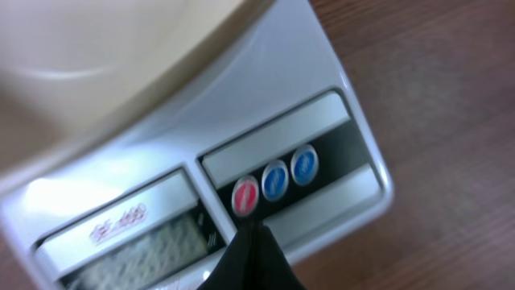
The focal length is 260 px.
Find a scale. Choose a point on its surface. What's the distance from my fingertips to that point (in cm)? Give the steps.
Where the fingertips would meet: pixel (255, 238), depth ≈ 9.5 cm
Scale: pixel (254, 149), depth ≈ 11.1 cm
Ahead = object depth - fingertip depth = 11.1 - 9.5 = 1.6 cm
Right of the fingertips ≈ 0.0 cm
Down from the fingertips ≈ -3.2 cm
Straight-line distance = √(ahead² + right² + down²) = √(1.6² + 0.0² + (-3.2)²) = 3.6 cm
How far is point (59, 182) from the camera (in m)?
0.102
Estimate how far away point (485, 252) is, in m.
0.142
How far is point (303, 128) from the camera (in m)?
0.113
